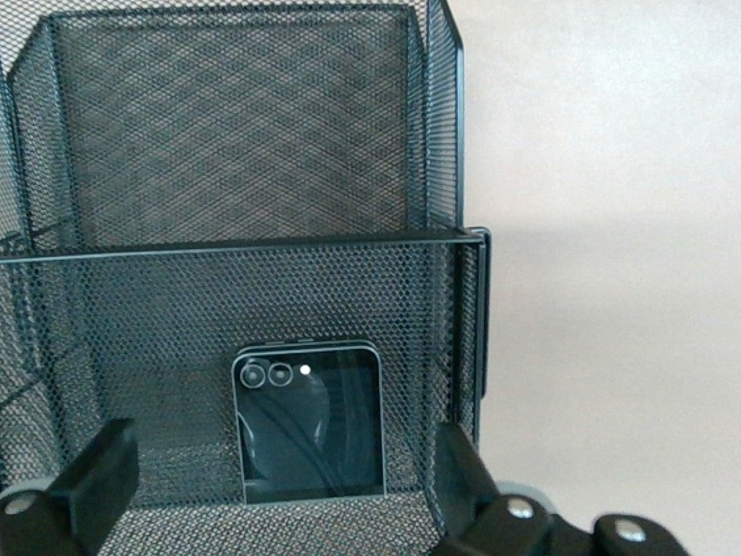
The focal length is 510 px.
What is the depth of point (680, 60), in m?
0.360
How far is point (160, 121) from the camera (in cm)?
34.7
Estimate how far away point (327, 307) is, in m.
0.380
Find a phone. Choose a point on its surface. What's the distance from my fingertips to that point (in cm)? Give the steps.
Where the fingertips would meet: at (291, 434), depth: about 16.4 cm
Phone: at (308, 397), depth: about 24.8 cm
Ahead = object depth - fingertip depth = 24.8 - 16.4 = 8.4 cm
Right of the fingertips: about 0.3 cm
Down from the fingertips: about 1.3 cm
Total distance = sqrt(ahead^2 + right^2 + down^2) = sqrt(8.4^2 + 0.3^2 + 1.3^2) = 8.5 cm
